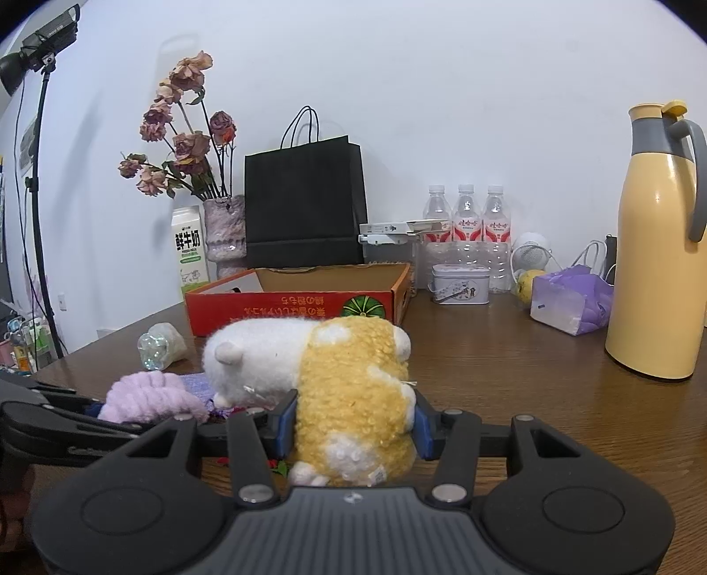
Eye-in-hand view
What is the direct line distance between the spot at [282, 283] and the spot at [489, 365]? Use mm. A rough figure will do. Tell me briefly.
The distance is about 465 mm.
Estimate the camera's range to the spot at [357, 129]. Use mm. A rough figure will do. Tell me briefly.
It's 657 mm away.
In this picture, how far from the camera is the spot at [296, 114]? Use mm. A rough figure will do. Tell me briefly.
It's roughly 679 mm from the lens.
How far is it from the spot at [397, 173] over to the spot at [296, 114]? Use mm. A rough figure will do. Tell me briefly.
That's roughly 292 mm.
